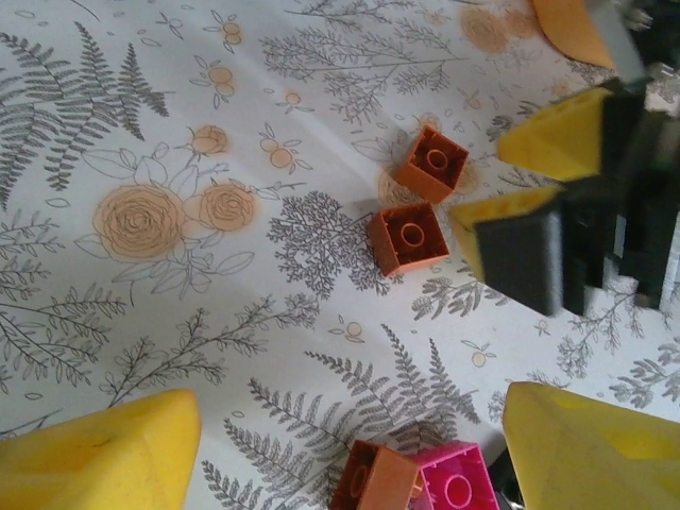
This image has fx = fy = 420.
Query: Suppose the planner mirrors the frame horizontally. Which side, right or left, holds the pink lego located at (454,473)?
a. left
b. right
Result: a. left
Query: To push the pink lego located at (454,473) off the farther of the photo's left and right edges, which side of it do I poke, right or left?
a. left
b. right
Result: b. right
